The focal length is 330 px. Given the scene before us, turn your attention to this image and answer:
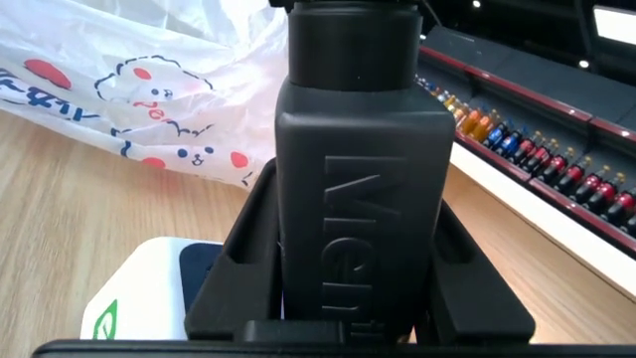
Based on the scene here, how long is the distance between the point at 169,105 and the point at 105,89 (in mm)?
40

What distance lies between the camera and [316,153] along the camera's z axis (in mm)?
63

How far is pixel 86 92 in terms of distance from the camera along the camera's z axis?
8.32 inches

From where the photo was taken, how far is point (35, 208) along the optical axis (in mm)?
174

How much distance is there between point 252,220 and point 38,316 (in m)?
0.12

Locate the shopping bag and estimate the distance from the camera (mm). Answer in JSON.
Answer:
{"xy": [130, 89], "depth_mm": 220}

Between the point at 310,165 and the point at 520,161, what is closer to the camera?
the point at 310,165

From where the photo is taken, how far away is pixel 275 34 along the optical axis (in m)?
0.26

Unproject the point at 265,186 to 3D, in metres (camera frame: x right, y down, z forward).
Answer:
(-0.016, 0.003, 0.104)

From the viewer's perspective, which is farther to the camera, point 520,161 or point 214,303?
point 520,161

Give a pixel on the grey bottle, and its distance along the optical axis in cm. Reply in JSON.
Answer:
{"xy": [354, 189], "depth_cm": 6.7}

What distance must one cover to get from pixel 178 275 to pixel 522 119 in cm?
225.7

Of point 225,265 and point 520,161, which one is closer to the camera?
point 225,265

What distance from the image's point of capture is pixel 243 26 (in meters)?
0.23

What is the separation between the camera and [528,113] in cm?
192.9

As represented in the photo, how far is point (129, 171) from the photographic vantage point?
252 millimetres

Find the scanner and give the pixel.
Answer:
(139, 304)

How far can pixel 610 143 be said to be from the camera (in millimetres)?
1601

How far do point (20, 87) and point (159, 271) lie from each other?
17.1cm

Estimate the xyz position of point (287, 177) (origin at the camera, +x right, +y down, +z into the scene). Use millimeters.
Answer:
(-6, 0, 66)
